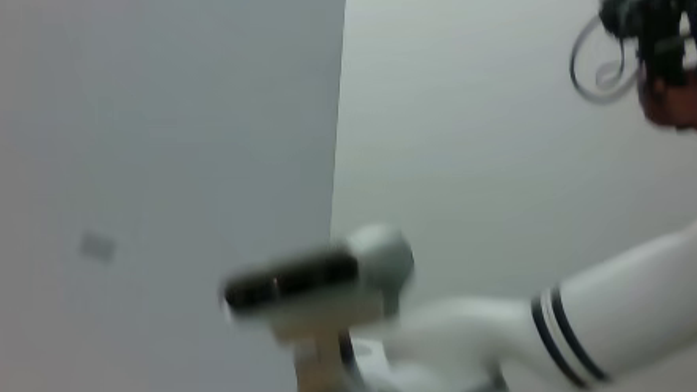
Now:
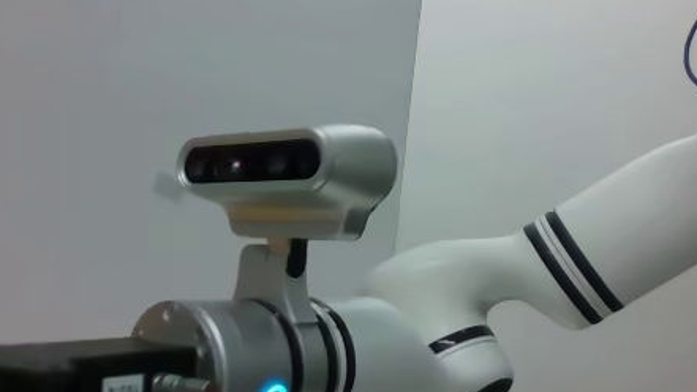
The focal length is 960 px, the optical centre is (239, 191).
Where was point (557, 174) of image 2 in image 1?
[478, 199]
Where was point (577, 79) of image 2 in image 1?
[493, 106]
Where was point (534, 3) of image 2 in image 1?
[449, 34]
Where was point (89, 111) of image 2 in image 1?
[14, 171]
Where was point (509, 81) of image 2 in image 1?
[428, 110]
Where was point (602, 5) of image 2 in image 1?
[514, 34]
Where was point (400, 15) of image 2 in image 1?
[323, 67]
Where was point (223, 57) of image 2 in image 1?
[149, 113]
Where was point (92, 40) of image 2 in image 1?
[15, 99]
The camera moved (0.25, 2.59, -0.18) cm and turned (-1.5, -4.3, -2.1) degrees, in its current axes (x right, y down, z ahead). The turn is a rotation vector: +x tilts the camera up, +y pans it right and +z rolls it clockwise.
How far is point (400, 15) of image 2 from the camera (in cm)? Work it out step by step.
Same point in image 1: (323, 67)
Lens distortion: small
Without the rotation = (323, 67) rotated by (1.5, 4.3, 2.1) degrees = (402, 45)
Shift in y = 45 - 15 = 30 px
Pixels from centre = 45 - 191 = -146 px
Depth = (focal length · move down - pixels from centre · move ahead) / shift = (960 · 2.59 - (-146) · (-0.18)) / 30 = (2486.4 - 26.28) / 30 = 2460.12 / 30 = 82.0 cm
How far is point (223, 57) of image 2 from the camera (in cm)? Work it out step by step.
Same point in image 1: (149, 113)
Lens distortion: small
Without the rotation = (149, 113) rotated by (1.5, 4.3, 2.1) degrees = (225, 86)
Shift in y = 86 - 57 = 29 px
Pixels from centre = 86 - 191 = -105 px
Depth = (focal length · move down - pixels from centre · move ahead) / shift = (960 · 2.59 - (-105) · (-0.18)) / 29 = (2486.4 - 18.9) / 29 = 2467.5 / 29 = 85.1 cm
